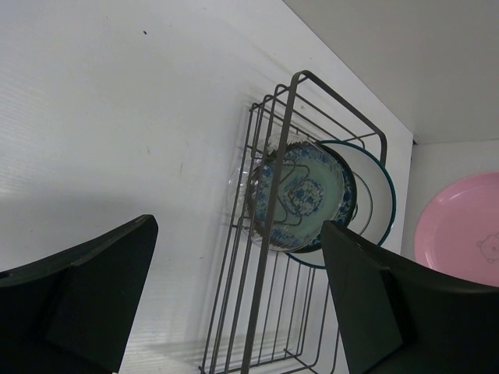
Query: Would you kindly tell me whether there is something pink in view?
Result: Yes, at the right edge.
Query: What's the distance from the claw tips to the teal-blue patterned plate at (302, 192)?
Result: 26.5 cm
Query: Please find the distance between the rack at (265, 327) and the gripper's fingertips.
Result: 38.4 cm
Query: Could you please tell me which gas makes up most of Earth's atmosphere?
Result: Nitrogen makes up most of Earth's atmosphere.
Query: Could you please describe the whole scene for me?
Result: A dark wire rack stands on a pale, smooth surface, holding a blue patterned round dish and a white one with a dark rim. A pink round object is partly visible at the right edge, and the dark gripper fingers reach in from the bottom.
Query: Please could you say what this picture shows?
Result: It shows a robot gripper's view of a wire rack holding round dishes, with a pink round item off to the right.
